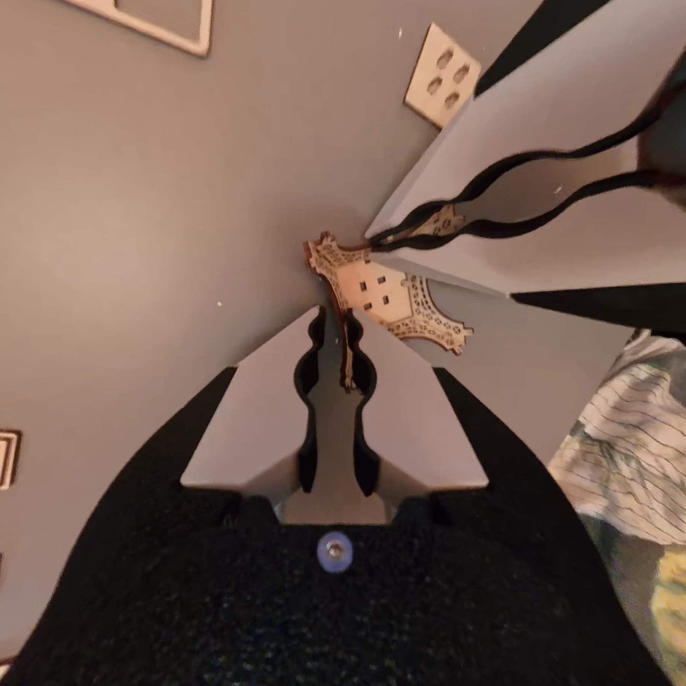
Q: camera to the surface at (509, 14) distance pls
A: About 5.9 inches.
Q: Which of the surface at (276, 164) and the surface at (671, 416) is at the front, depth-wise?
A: The surface at (276, 164).
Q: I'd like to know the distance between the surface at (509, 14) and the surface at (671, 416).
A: About 12.2 inches.
